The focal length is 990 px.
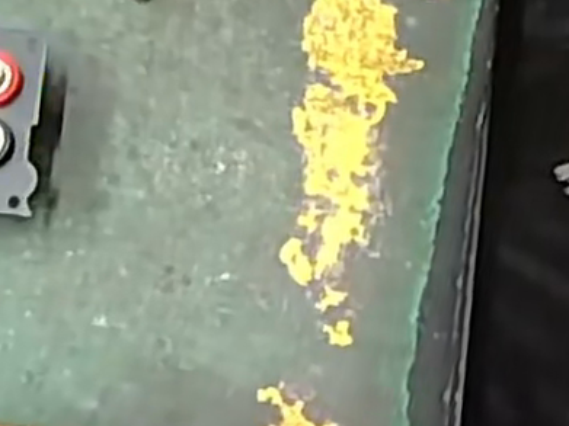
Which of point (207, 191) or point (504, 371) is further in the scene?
point (504, 371)

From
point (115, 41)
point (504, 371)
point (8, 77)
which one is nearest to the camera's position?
point (8, 77)

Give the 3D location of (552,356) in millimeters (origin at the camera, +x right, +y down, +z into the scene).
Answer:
(105, 56, 395)

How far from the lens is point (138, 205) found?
0.974 feet

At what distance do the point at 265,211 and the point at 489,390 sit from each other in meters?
0.16

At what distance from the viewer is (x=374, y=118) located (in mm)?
299

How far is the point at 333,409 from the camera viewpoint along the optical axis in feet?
0.93

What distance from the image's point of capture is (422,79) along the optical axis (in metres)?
0.30

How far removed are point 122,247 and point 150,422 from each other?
0.05 meters

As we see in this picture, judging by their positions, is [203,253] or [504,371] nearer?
[203,253]

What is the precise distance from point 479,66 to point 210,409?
13.1cm

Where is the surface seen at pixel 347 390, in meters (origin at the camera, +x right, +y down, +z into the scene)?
(0.018, 0.050, 0.285)

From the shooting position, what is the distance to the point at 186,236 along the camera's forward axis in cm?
29.5

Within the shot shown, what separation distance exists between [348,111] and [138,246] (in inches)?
2.96

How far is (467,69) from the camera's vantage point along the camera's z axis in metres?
0.30

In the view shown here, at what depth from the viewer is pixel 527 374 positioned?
0.40 m

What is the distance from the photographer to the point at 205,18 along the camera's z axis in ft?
1.01

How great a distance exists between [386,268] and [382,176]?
1.08 inches

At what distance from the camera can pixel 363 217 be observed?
0.964ft

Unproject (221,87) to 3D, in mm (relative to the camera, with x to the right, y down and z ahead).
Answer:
(-19, -39, 303)

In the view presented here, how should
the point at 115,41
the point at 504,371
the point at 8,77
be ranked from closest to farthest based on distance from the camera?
1. the point at 8,77
2. the point at 115,41
3. the point at 504,371

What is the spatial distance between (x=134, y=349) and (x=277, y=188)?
6.3cm

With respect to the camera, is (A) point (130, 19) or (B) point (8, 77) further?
(A) point (130, 19)
